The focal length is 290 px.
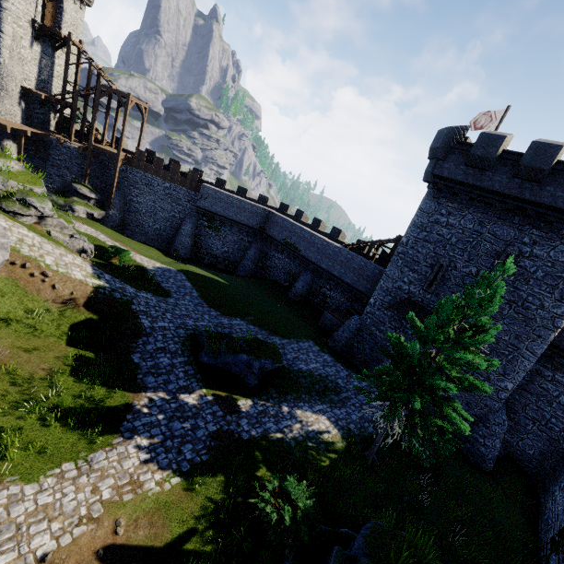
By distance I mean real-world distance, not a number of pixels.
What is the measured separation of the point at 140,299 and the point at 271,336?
8.98 metres

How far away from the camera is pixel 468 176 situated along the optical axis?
17592 millimetres

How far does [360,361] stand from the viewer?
72.9 feet

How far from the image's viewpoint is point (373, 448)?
45.2ft

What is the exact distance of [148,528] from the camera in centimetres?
875

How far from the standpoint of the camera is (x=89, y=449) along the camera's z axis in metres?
10.1

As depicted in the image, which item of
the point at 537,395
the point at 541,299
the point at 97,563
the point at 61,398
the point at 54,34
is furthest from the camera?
the point at 54,34

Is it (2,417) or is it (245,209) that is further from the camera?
(245,209)

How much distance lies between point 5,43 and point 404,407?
141 feet

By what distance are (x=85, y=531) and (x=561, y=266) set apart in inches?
884

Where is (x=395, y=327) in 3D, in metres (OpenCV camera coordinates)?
(8.09, 3.25, 20.89)

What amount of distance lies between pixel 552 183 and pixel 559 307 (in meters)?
6.38

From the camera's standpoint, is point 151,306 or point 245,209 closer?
point 151,306

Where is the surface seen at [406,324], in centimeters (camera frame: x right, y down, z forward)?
(866, 297, 2037)

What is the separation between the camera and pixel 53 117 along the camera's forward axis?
34630mm

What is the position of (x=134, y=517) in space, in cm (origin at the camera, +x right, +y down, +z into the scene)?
(-445, 708, 882)

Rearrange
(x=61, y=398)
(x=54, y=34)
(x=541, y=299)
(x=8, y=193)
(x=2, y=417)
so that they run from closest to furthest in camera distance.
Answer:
(x=2, y=417), (x=61, y=398), (x=541, y=299), (x=8, y=193), (x=54, y=34)

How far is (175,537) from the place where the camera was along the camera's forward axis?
28.8 ft

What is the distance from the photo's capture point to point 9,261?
13529mm

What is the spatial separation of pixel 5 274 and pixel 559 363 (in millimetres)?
29407

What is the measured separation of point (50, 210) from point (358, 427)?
21.8 metres

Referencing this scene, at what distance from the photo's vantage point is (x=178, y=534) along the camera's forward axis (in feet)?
29.2
